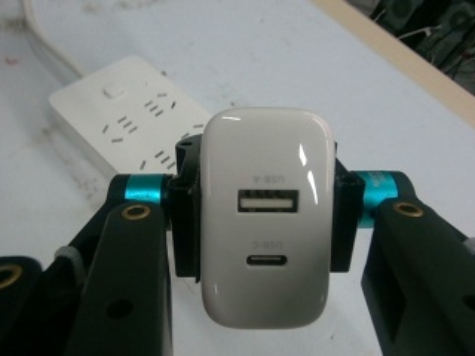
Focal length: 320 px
Query: Estimate the actual length of the white charger @ [264, 215]. Answer in centimetres.
Result: Around 5.5 centimeters
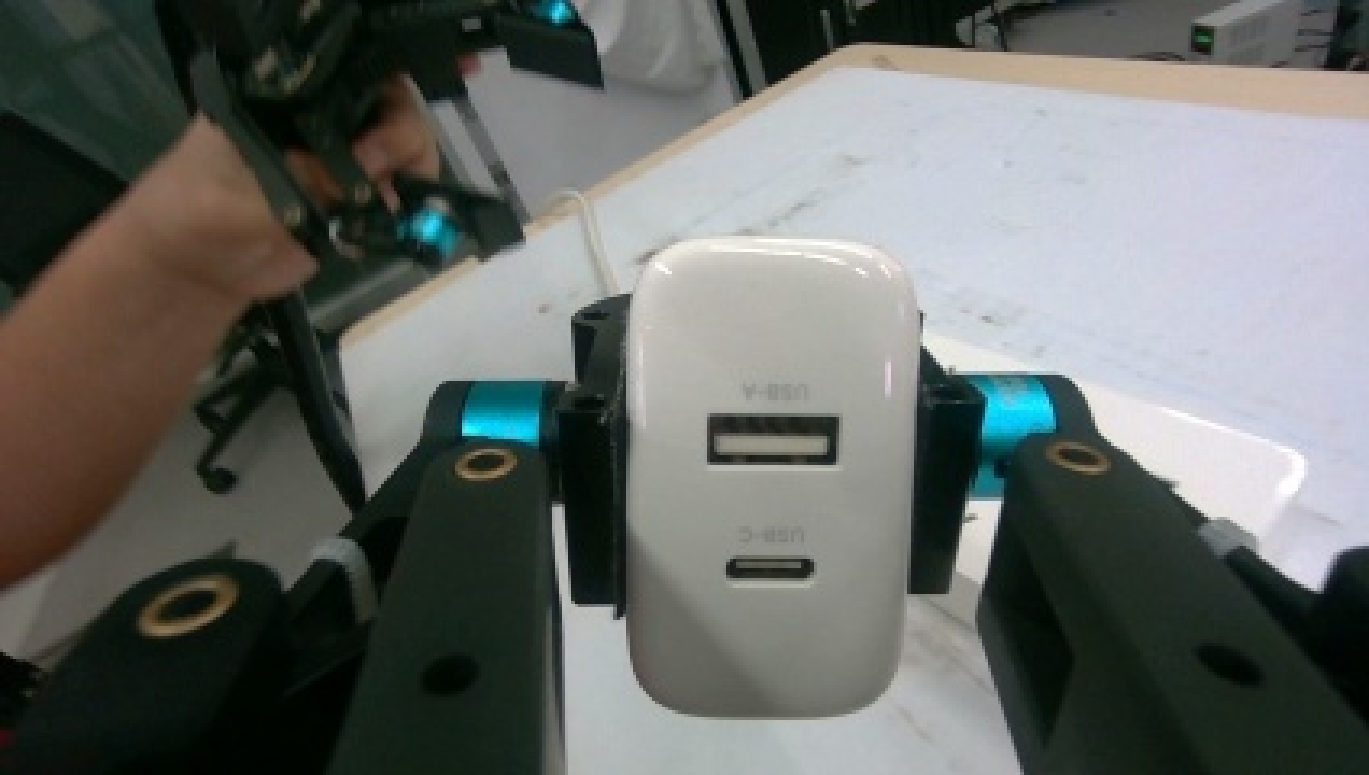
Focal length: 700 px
Query: Estimate the actual length of the white USB charger @ [773, 485]. Answer in centimetres.
Result: Around 5.3 centimeters
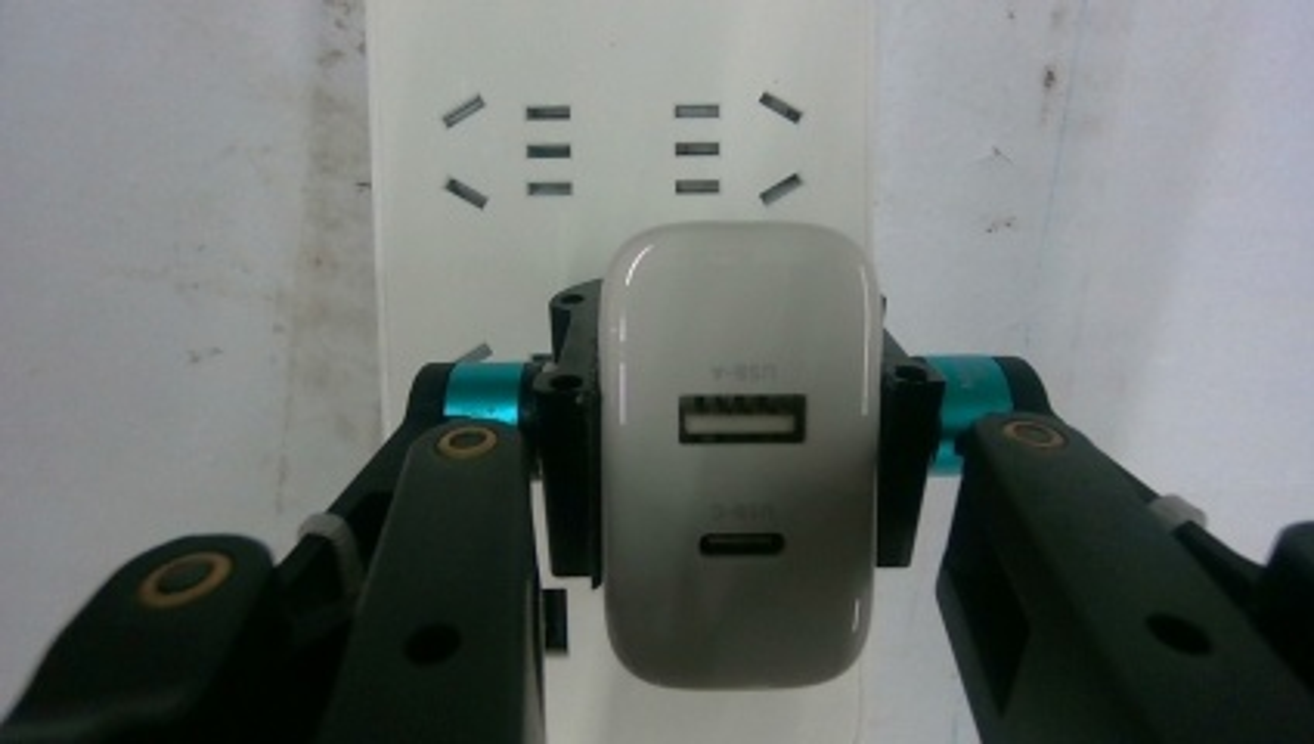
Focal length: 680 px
Query: Estimate the actual length of the white rounded USB charger block @ [739, 451]. Answer in centimetres.
Result: Around 5.2 centimeters
